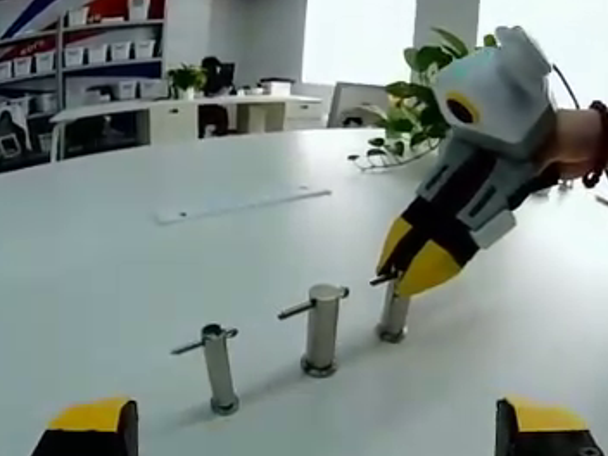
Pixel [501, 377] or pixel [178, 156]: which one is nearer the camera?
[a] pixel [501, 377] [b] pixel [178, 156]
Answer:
[a] pixel [501, 377]
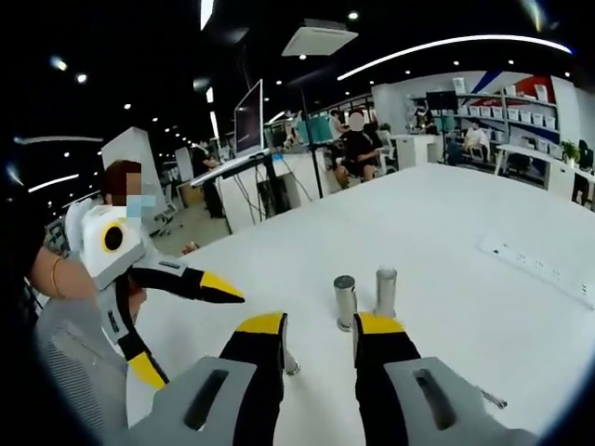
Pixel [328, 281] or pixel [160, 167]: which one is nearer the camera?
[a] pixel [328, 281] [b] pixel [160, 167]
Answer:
[a] pixel [328, 281]
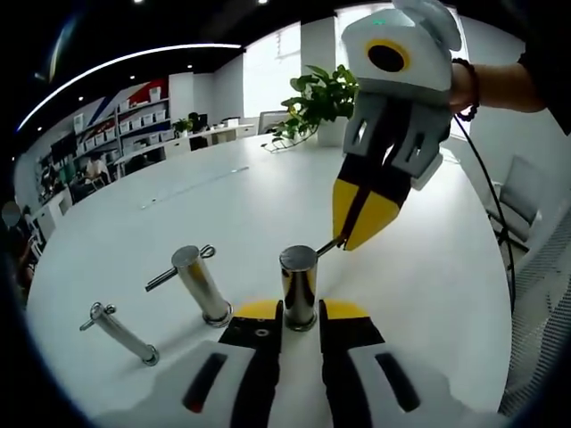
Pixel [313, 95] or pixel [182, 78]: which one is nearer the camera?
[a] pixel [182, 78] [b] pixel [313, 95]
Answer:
[b] pixel [313, 95]
